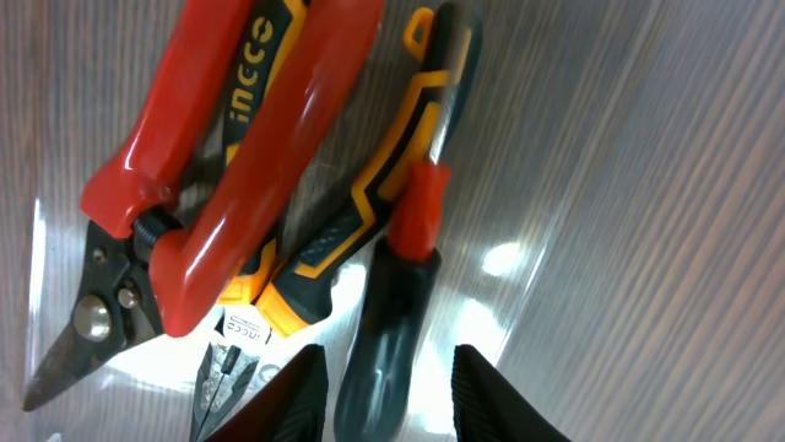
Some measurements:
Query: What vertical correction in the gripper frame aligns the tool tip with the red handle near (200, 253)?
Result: Up by 2.3 centimetres.
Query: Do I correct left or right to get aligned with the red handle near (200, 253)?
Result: Left.
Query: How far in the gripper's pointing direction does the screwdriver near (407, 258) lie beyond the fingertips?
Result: 1.8 centimetres.
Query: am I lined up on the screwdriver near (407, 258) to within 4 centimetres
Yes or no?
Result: Yes.
